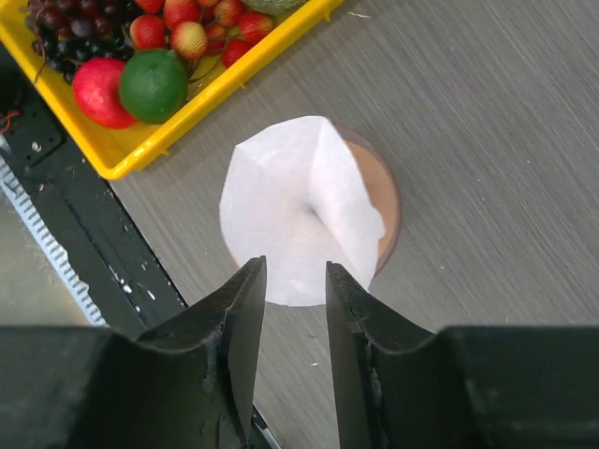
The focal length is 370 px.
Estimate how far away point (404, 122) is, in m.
0.42
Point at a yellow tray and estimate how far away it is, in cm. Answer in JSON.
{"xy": [96, 144], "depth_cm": 41.7}
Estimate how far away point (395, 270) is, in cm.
43.4
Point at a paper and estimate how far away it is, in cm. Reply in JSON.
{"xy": [296, 208], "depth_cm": 22.4}
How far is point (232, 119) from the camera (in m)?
0.45
